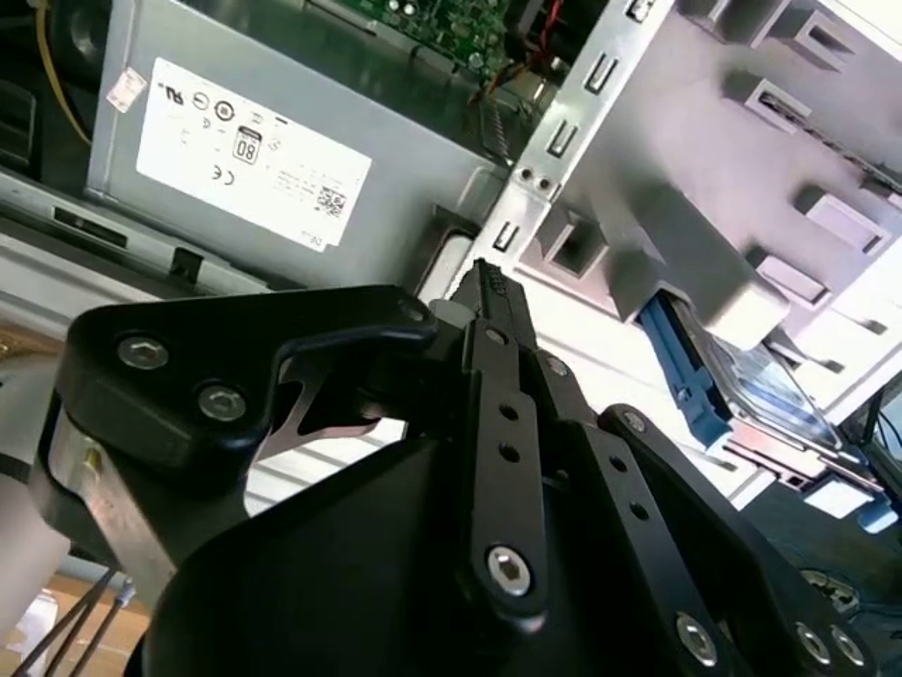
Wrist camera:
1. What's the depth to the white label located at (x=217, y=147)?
8 in
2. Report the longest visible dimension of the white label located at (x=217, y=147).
3 in
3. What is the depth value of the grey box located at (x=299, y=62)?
7 in
